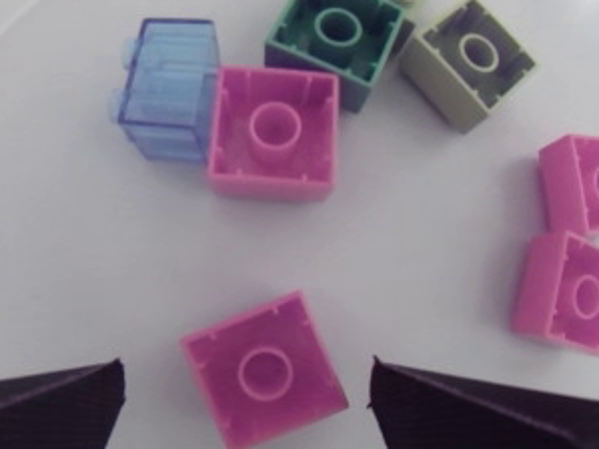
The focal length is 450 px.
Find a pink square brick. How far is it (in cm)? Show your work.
Pixel: (257, 357)
Edge pixels: (206, 398), (323, 347)
Apparent span = sqrt((323 - 206)^2 + (398 - 347)^2) = 128 px
Actual span ≈ 3.1 cm
Depth = focal length * actual span / apparent span = 450 * 3.1 / 128 = 10.9 cm
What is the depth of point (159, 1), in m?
0.138
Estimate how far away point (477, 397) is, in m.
0.065
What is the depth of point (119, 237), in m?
0.131
